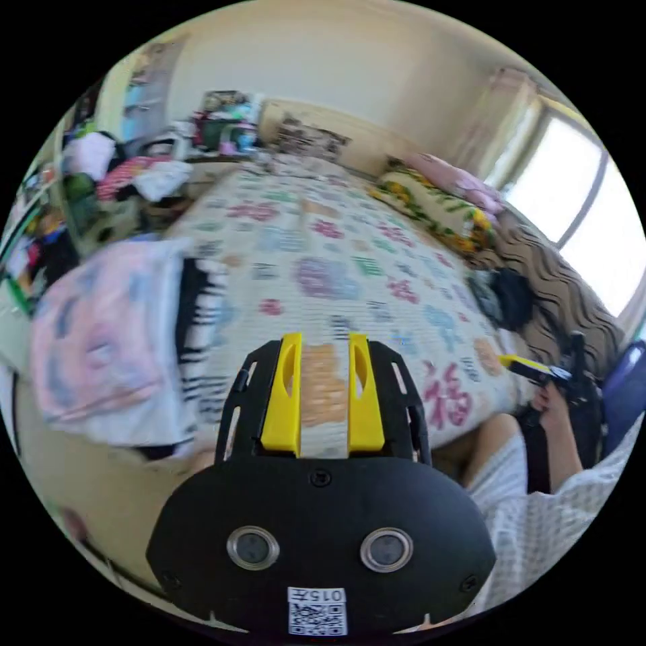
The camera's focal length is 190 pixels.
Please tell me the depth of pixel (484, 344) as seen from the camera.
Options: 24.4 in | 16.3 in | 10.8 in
24.4 in
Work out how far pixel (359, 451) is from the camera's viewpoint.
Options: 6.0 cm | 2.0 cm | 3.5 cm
6.0 cm
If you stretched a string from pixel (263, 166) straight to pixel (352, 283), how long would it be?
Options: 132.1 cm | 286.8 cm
132.1 cm
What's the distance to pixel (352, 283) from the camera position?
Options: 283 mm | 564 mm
564 mm
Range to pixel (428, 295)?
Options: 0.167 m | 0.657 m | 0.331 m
0.657 m
